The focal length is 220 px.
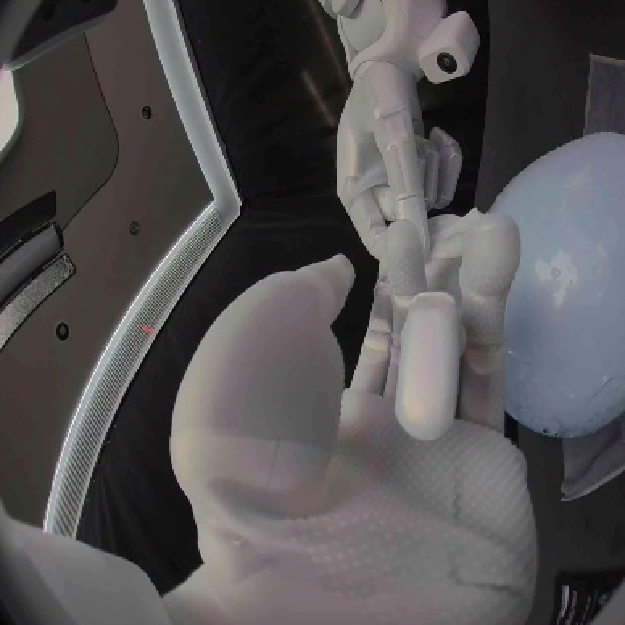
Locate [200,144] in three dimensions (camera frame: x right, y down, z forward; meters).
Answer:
(-0.768, -0.867, 1.188)

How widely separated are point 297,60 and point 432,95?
64.9 centimetres

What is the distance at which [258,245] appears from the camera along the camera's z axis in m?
1.268

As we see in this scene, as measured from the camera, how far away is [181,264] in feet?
4.288

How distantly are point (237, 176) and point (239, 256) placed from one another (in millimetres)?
580

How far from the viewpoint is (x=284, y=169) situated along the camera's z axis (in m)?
1.255

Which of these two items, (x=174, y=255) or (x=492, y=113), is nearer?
(x=492, y=113)

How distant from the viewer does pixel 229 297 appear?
1.130 m

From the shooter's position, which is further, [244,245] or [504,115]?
[244,245]

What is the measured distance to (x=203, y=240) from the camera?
1.406 meters

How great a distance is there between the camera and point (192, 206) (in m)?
1.289

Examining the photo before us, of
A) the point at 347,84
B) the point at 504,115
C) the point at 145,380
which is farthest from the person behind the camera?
the point at 145,380

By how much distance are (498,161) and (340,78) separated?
2.595 ft

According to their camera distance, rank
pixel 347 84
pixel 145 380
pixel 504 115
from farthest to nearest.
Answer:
pixel 145 380 > pixel 347 84 > pixel 504 115

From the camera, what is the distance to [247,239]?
1.358 metres

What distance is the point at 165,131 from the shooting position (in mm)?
982

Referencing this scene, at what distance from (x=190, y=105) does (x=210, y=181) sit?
1.438ft

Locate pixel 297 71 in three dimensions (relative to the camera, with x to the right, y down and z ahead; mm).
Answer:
(-104, -934, 815)

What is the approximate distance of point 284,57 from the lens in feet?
2.574

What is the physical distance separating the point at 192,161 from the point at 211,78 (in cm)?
45.5

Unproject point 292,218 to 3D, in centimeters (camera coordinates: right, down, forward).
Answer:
(-12.8, -45.7, 128.4)

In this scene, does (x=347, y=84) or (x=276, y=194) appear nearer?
(x=347, y=84)

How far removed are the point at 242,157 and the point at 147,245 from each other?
774 mm
